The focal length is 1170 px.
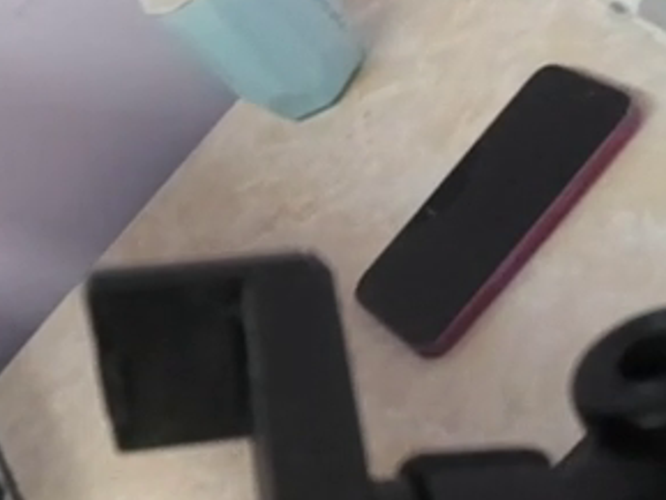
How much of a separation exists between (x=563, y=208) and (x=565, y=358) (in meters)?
0.07

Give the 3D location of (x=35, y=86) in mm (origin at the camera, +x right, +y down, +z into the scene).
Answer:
(-187, -104, 727)

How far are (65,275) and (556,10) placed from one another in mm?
383

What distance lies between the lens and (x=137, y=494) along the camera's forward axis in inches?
22.81

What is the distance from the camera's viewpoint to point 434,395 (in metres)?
0.50

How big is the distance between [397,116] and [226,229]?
0.388 ft

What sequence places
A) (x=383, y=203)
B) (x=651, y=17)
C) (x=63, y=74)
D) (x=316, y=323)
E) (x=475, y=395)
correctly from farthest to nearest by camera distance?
(x=63, y=74) → (x=383, y=203) → (x=651, y=17) → (x=475, y=395) → (x=316, y=323)

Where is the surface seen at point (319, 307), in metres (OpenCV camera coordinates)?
(-0.001, 0.005, 0.111)

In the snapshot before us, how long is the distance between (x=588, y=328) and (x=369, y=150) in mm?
197

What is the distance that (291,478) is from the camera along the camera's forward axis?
9.6 centimetres

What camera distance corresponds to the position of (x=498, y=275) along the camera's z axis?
19.77 inches

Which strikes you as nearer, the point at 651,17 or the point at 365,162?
the point at 651,17

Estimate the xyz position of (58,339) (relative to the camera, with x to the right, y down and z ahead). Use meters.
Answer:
(-0.170, 0.055, 0.713)

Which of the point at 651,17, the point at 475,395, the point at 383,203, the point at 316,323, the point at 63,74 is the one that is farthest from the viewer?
the point at 63,74

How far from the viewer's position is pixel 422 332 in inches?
20.04

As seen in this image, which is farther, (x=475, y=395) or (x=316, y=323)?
(x=475, y=395)

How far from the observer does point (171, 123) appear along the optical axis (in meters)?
0.78

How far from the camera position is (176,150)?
794 mm

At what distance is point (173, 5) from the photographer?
63.6 centimetres

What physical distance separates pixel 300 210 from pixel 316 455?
53.5 cm

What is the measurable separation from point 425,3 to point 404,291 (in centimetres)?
21.5

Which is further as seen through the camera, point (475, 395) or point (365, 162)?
point (365, 162)

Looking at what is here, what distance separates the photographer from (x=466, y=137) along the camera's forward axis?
1.902 ft
